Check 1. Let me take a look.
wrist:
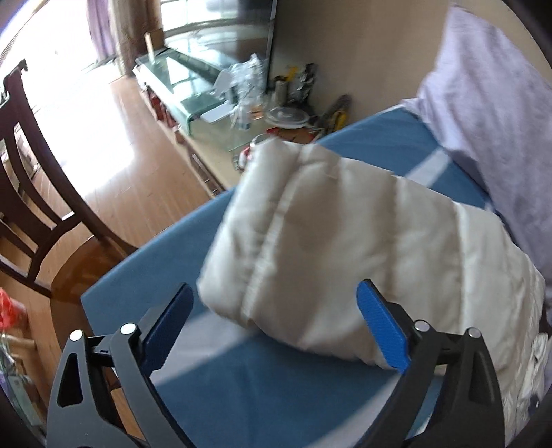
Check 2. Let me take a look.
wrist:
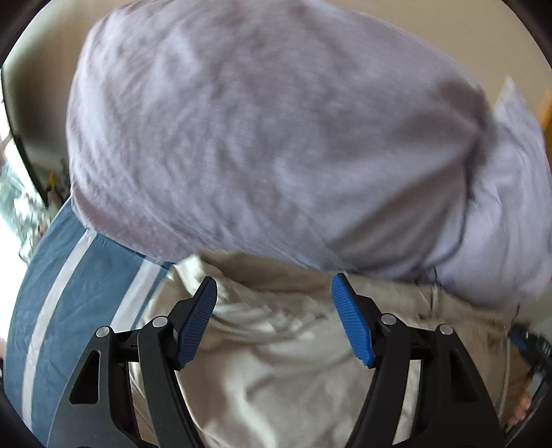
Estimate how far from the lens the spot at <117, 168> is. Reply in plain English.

The spot at <117, 168> has a depth from the camera of 180 mm.

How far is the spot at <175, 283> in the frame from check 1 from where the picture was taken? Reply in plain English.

The spot at <175, 283> in the frame from check 1 is at a depth of 134 mm.

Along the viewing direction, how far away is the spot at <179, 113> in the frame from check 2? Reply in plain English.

The distance from the camera to the spot at <179, 113> in the frame from check 2 is 157 mm.

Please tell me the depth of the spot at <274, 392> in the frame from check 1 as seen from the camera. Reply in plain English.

The distance between the lens and the spot at <274, 392> in the frame from check 1 is 109 mm.

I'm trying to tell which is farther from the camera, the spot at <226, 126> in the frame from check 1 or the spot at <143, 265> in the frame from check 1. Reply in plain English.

Given the spot at <226, 126> in the frame from check 1 and the spot at <143, 265> in the frame from check 1, the farther one from the lens is the spot at <226, 126> in the frame from check 1.

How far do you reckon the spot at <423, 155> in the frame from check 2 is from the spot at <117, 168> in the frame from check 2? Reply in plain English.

The straight-line distance between the spot at <423, 155> in the frame from check 2 and the spot at <117, 168> in the frame from check 2 is 319 mm.

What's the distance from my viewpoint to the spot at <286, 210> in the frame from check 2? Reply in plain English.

The picture puts the spot at <286, 210> in the frame from check 2 at a depth of 191 mm.

